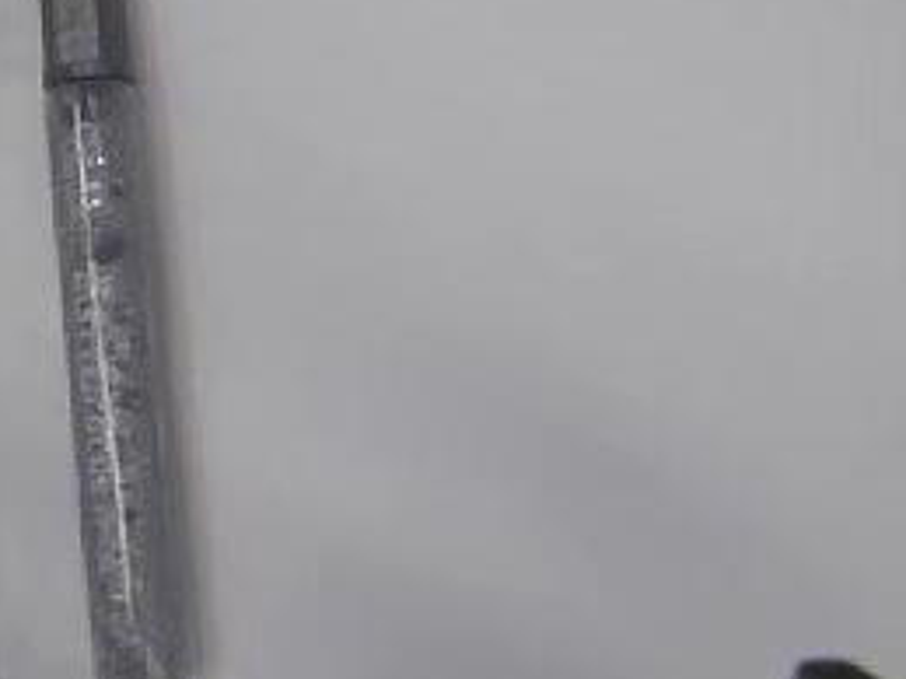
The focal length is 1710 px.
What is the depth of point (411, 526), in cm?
26.1
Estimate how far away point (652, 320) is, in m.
0.258
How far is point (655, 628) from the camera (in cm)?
25.5
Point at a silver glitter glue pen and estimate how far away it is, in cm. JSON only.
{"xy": [96, 117], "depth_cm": 26.0}
